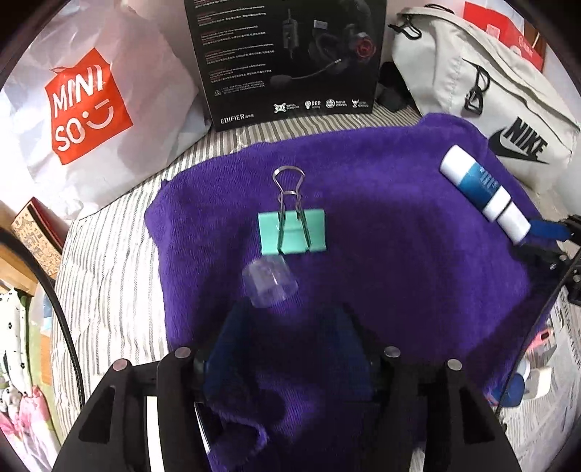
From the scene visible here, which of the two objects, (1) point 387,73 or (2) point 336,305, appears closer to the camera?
(2) point 336,305

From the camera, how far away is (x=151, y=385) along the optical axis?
0.061m

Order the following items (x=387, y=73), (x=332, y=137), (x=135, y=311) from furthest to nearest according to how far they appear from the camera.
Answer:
(x=387, y=73), (x=332, y=137), (x=135, y=311)

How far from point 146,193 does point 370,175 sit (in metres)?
0.222

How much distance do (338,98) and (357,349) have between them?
0.271 meters

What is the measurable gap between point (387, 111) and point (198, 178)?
28.6 centimetres

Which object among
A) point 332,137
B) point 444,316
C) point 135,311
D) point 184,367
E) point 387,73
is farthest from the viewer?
point 387,73

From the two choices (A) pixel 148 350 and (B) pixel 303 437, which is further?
(A) pixel 148 350

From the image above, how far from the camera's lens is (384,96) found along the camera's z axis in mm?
255

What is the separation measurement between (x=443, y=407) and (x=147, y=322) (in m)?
0.175

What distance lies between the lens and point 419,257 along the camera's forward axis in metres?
0.137

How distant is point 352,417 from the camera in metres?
0.094

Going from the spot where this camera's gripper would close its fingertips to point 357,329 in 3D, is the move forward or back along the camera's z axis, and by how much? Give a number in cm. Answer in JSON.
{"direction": "back", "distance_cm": 4.0}

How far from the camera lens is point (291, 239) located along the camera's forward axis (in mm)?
140

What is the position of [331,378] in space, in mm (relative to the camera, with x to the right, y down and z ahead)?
(25, 69, 107)

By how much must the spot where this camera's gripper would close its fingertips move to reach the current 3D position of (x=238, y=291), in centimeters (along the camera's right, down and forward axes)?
(-3.0, -1.1, 0.2)

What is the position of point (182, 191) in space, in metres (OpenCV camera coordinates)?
(-0.074, -0.043, 0.140)

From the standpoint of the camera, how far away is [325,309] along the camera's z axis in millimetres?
126

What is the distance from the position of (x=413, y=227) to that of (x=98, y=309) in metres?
0.268

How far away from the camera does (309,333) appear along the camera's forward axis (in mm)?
120

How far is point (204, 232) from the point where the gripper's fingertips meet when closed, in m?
0.071

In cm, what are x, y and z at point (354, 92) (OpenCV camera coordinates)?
(8.4, -19.9, 21.6)

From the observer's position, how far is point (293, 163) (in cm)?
16.0

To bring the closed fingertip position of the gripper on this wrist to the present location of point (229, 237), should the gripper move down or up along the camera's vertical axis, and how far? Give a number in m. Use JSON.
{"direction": "up", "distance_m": 0.045}

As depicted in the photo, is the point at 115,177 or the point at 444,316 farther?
the point at 115,177

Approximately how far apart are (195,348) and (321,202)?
0.130 meters

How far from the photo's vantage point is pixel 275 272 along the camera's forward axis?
11.7 centimetres
